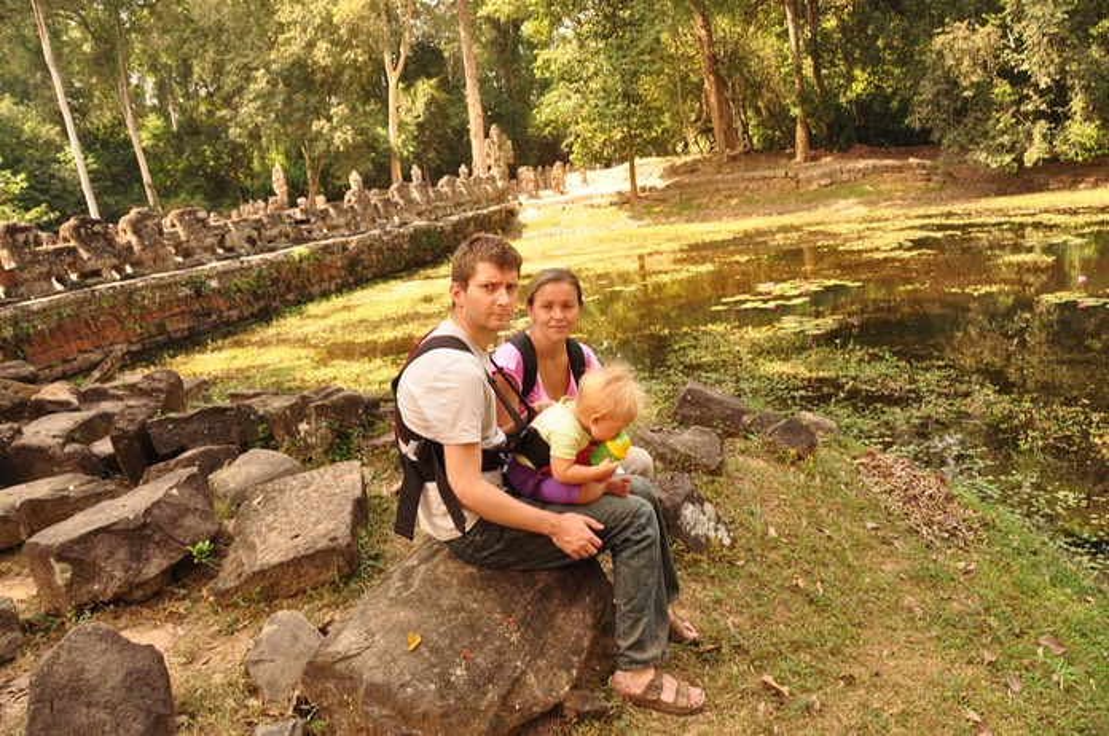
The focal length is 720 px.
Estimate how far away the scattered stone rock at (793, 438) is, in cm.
485.9
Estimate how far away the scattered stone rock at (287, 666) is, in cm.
276.8
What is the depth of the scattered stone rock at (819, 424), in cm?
536.7
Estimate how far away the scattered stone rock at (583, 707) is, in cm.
252.5
